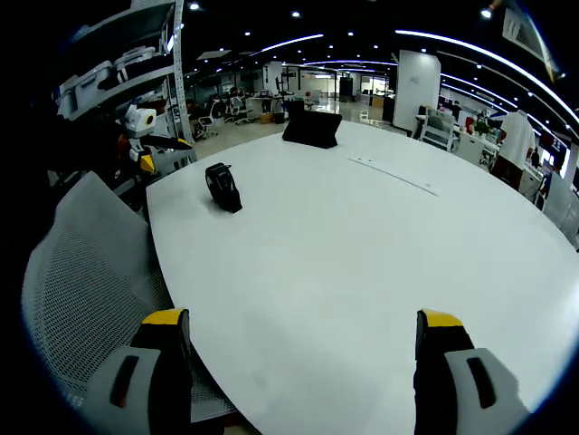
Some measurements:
- For this image, determine the depth of point (374, 115). Say it as you would aloud.
- four thousand seven hundred twenty-eight millimetres
- Is point (213, 143) less than 7000 millimetres from the camera? Write 1 for yes and 0 for no.
- 1
- please estimate depth for point (313, 60)
Say it as you would aloud.
- four thousand seven hundred fifty-three millimetres
- Let me know the depth of point (351, 343). Say it as you would aloud.
- one hundred eighty-two millimetres
- How far back from the lens is point (390, 362)? Say it as you would aloud.
- one hundred fifty-five millimetres
- Is it the case that point (310, 294) lies farther from the camera than point (158, 238)? Write 1 for yes and 0 for no.
- 0
- I need the actual distance from point (213, 143) to point (351, 343), not the on-screen one. Say it as you would aloud.
- three thousand nine hundred eighty-eight millimetres
